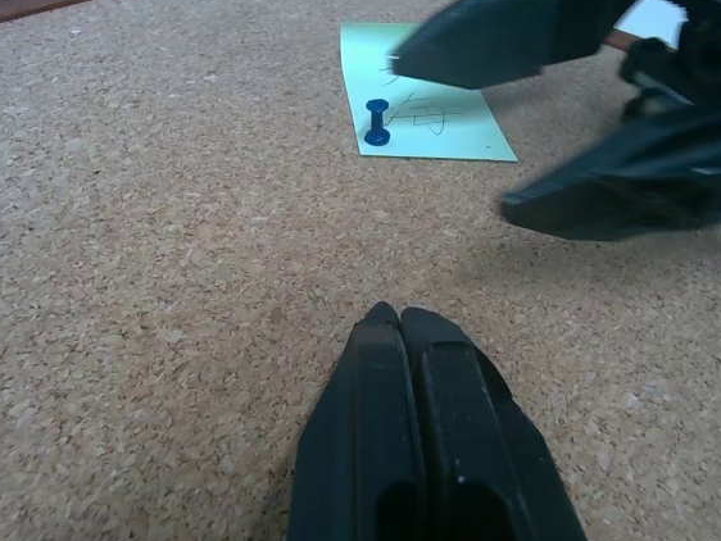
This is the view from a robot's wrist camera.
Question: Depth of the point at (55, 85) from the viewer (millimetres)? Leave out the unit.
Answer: 161

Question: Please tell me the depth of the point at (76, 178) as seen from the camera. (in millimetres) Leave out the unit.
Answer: 132

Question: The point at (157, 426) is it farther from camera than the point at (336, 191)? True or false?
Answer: false

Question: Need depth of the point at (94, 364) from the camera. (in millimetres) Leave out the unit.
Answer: 97

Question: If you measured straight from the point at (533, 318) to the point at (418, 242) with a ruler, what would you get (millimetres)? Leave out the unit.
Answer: 34

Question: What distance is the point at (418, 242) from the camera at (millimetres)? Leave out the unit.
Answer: 131

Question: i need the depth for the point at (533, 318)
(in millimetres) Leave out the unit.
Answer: 118

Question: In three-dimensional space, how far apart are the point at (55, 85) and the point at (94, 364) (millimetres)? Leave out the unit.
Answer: 111

